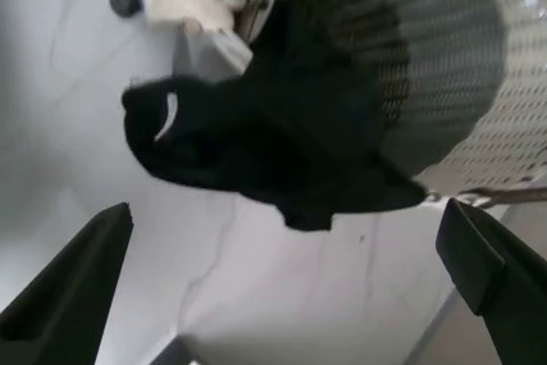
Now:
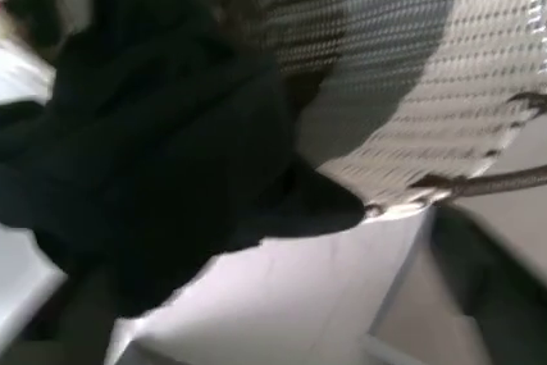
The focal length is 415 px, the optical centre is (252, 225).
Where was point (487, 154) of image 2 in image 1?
[522, 180]
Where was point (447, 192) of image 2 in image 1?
[488, 199]
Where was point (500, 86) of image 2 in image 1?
[535, 139]
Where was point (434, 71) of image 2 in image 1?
[481, 127]
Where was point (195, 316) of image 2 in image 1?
[234, 328]
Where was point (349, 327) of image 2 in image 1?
out of view
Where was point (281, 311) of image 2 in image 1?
[311, 342]
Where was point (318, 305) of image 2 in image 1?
[346, 345]
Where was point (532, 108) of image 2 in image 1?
out of view
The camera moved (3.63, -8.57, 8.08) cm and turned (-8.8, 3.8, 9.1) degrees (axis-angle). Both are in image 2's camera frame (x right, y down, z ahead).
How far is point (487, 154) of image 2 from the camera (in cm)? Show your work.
Same point in image 1: (522, 180)
Lens distortion: small
With the camera's turn undone = (522, 180) rotated by (8.8, -3.8, -9.1) degrees = (478, 77)
Parallax in y = 77 − 154 = -77 px
Pixels from centre = 77 − 225 = -148 px
Depth = (focal length × move down − pixels from centre × move ahead) / parallax = (415 × (-8.57) − (-148) × 8.08) / (-77) = (-3556.55 − (-1195.84)) / (-77) = -2360.71 / (-77) = 30.7 cm
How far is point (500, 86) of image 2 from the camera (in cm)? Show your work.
Same point in image 1: (535, 139)
Lens distortion: too large to triangulate
Depth ≈ 36.8 cm
